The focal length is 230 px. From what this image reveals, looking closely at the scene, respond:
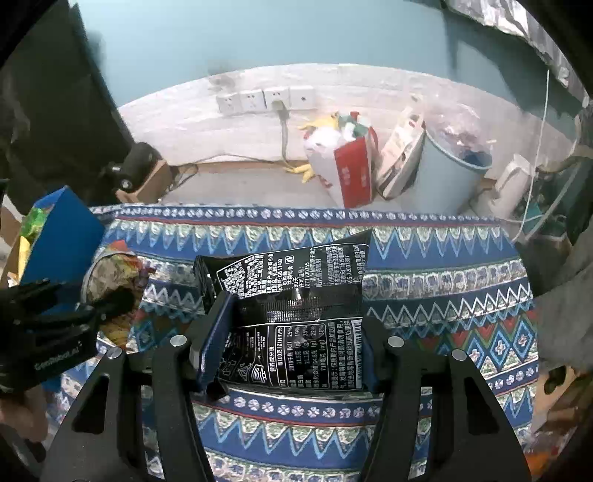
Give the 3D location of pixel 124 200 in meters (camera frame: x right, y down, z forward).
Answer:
(-0.710, -0.170, 0.804)

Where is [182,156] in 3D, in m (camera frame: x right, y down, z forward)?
(-0.464, -0.371, 0.895)

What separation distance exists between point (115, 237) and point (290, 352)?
318mm

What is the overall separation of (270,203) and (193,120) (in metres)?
0.450

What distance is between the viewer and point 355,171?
0.591 metres

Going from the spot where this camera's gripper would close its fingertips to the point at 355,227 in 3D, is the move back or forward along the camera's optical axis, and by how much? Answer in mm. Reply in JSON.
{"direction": "forward", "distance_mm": 106}

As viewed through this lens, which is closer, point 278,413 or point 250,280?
point 250,280

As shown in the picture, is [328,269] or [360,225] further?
[360,225]

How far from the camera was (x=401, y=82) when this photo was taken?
49.9 centimetres

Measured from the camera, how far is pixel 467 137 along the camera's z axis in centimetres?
40.7

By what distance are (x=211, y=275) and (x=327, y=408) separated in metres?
0.159

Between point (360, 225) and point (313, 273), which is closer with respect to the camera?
point (313, 273)

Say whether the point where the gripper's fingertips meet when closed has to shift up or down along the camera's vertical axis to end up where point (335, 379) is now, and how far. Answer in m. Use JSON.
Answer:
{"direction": "down", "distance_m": 0.021}

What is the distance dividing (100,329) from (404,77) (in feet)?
2.698

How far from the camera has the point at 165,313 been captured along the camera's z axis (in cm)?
22.5

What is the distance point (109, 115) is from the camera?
63.7 cm

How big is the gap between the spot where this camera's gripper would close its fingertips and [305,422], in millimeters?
134

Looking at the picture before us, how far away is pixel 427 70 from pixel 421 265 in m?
0.639

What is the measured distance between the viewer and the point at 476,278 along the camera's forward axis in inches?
7.44

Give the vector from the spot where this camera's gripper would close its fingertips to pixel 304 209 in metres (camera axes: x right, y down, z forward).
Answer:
(0.018, -0.071, 0.125)

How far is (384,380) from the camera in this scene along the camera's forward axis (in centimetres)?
5.8

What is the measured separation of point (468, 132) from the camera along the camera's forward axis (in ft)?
1.311

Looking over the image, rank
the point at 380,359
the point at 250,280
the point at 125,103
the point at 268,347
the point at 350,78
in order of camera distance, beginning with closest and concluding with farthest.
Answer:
the point at 380,359, the point at 268,347, the point at 250,280, the point at 350,78, the point at 125,103

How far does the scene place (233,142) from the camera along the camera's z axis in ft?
2.679

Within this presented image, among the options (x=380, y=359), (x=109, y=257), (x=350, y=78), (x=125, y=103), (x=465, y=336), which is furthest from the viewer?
(x=125, y=103)

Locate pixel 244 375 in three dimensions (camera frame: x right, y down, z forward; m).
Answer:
(-0.019, 0.060, 0.088)

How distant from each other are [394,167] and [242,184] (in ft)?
1.827
